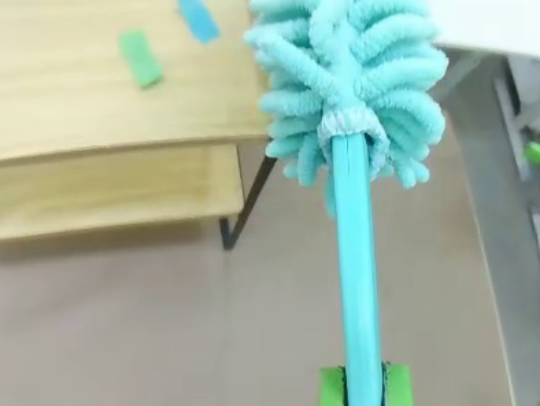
I need to know if pixel (118, 379) is closer than 100 cm to the camera. True or false?
true
Distance between the teal duster seen at (347, 37) and pixel (162, 220) please
39 cm
How far is it from pixel (392, 305) over to pixel (378, 36)?
61 cm
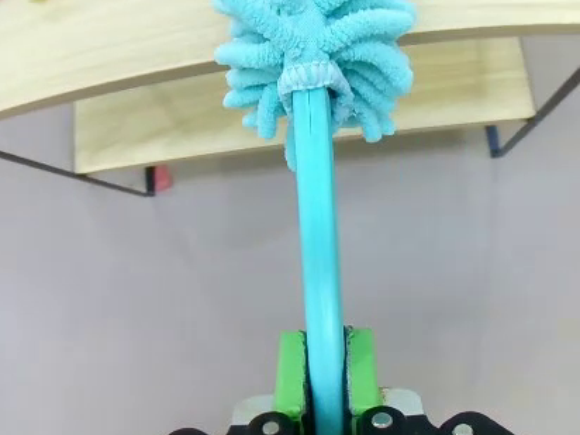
I need to know if pixel (20, 182) is closer than 30 cm to the camera. True or false?
false
Distance between pixel (182, 204) and pixel (551, 125) please
43 cm
How far is it from pixel (49, 345) over to pixel (310, 111)?
61 cm
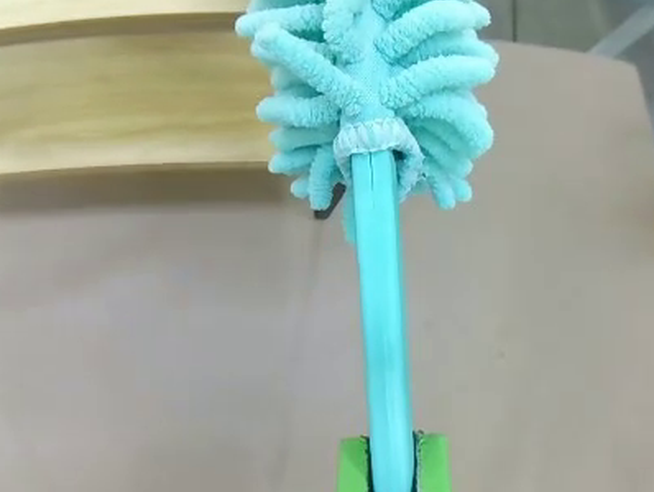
I need to know if the teal microfibre duster seen at (362, 43) is closer than 20 cm to the camera. True or false?
true
Distance between the teal microfibre duster seen at (362, 43) and pixel (541, 60) please
59 cm
How far is it from pixel (61, 466) over to pixel (528, 216)?
52 cm
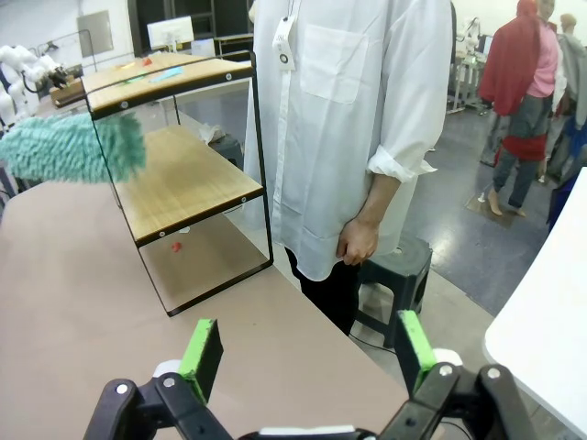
I need to know if the white coat seen at (339, 137) is closer than 32 cm to the camera. True or false?
false
Distance between the shelf seen at (184, 179) and the white coat seen at (339, 137) please
28 cm
How far is it from pixel (391, 395) over to pixel (408, 137)?
41 cm
